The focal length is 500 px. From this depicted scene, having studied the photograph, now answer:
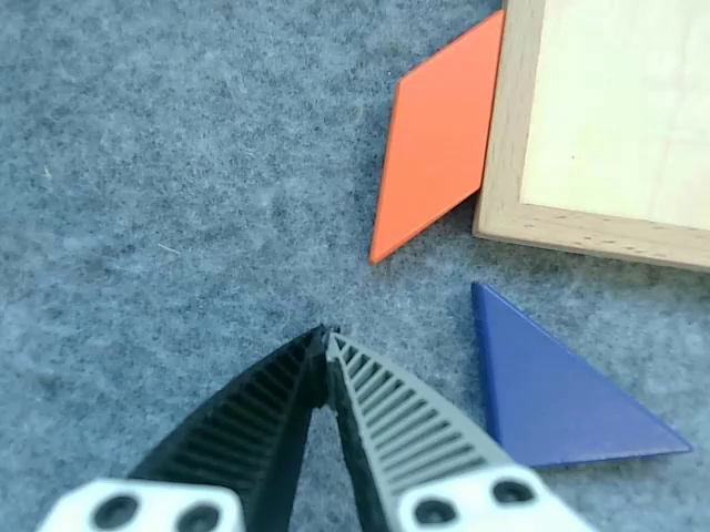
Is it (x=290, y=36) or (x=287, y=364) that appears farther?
(x=290, y=36)

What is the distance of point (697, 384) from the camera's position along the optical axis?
128 mm

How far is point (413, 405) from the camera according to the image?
0.307 feet

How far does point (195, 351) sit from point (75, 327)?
3.2 cm

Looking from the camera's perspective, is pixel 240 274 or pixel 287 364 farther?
pixel 240 274

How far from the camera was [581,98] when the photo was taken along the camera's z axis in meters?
0.132

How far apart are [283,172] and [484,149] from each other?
5.3cm

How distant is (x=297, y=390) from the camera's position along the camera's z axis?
0.338ft

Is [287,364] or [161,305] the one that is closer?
[287,364]

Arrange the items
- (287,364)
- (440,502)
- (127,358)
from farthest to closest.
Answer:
(127,358)
(287,364)
(440,502)

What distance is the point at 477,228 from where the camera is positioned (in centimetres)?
12.3

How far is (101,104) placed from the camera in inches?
5.40

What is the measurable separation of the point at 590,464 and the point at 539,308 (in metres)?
0.041

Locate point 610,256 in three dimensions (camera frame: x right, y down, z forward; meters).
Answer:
(0.063, -0.002, 0.125)

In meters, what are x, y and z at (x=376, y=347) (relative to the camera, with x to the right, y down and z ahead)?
(0.005, 0.021, 0.130)

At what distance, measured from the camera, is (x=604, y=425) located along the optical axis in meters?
0.119

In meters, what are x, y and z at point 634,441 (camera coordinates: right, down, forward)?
(0.066, 0.041, 0.119)

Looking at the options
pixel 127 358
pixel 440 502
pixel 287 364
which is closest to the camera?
pixel 440 502

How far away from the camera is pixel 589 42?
133 millimetres

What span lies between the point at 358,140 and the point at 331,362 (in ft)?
0.199

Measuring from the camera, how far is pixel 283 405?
0.099 meters

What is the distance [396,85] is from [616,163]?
0.061 meters

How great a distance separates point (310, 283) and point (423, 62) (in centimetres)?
6.7
